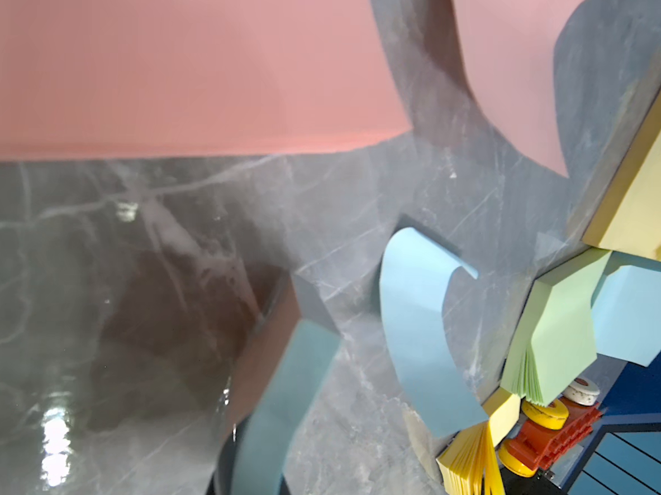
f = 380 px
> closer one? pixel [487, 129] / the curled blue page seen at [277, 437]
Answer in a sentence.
Of pixel [487, 129] and the curled blue page seen at [277, 437], nearest the camera position is the curled blue page seen at [277, 437].
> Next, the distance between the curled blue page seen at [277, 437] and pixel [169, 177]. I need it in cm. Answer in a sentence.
A straight line from the curled blue page seen at [277, 437] to pixel [169, 177] would be 5.4 cm long.
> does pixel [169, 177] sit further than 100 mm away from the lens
Nope
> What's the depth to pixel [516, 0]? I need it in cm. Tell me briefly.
Pixel [516, 0] sits 13.5 cm from the camera.
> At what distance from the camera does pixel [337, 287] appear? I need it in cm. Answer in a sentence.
The estimated depth of pixel [337, 287] from the camera is 13.0 cm.
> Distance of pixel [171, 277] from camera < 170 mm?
Yep
